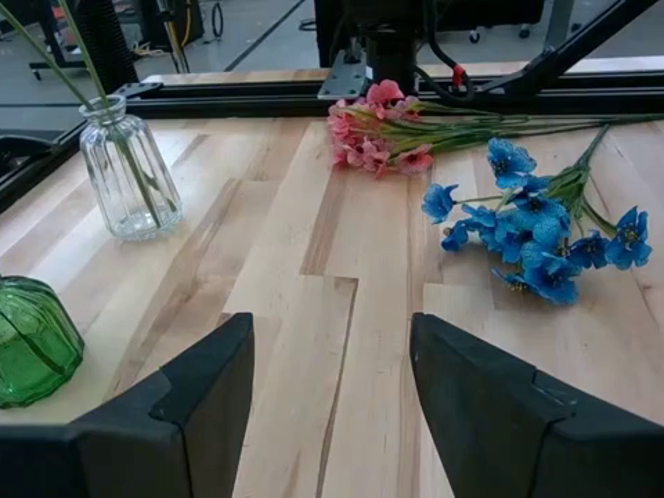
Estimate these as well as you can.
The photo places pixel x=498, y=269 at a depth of 12.4 in.
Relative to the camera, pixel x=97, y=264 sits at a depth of 13.6 in.
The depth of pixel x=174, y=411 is 2.3 in.
